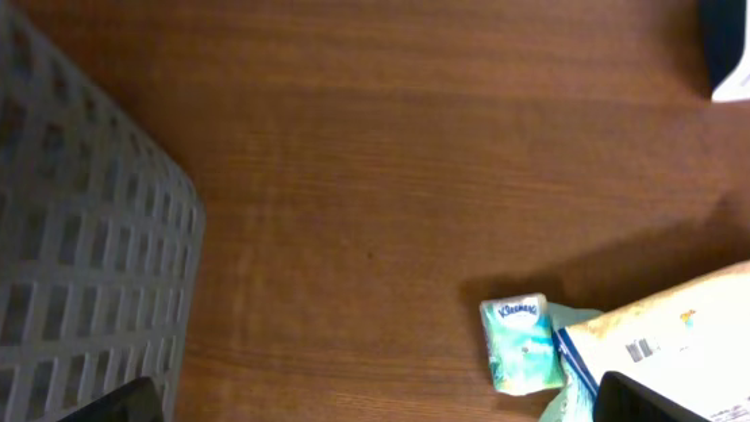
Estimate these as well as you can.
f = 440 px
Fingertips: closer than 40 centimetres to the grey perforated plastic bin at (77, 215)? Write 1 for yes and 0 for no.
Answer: 1
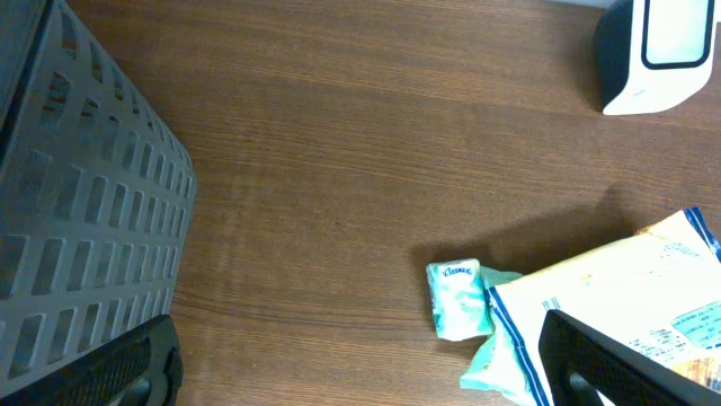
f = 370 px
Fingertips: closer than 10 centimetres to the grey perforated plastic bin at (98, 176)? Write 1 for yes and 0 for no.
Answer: 0
